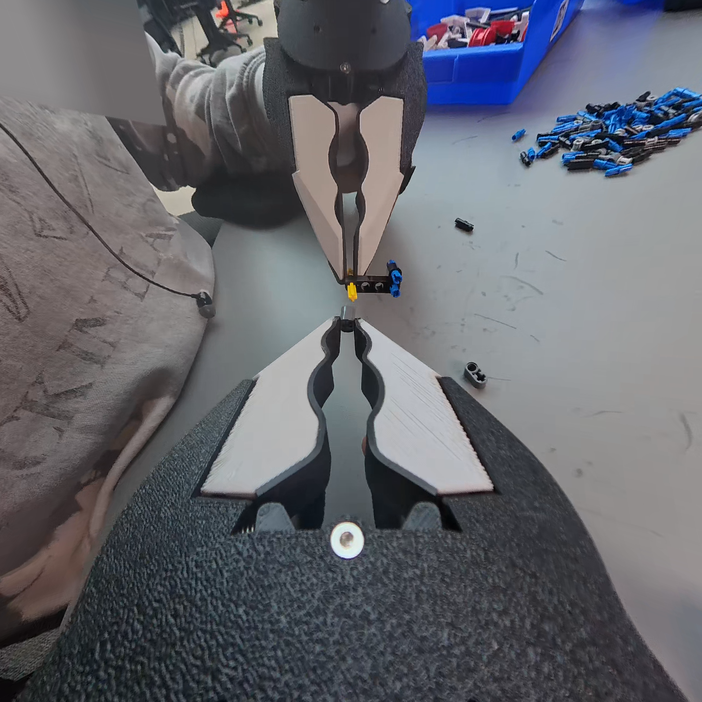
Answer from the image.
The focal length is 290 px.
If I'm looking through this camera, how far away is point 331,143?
Point 331,143 sits 6.5 in from the camera.

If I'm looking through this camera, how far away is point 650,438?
Point 650,438 sits 5.6 in from the camera.

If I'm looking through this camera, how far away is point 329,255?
Point 329,255 sits 6.8 in from the camera.

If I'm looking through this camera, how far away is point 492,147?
Point 492,147 sits 11.5 in from the camera.

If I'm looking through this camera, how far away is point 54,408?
Point 54,408 sits 6.5 in from the camera.

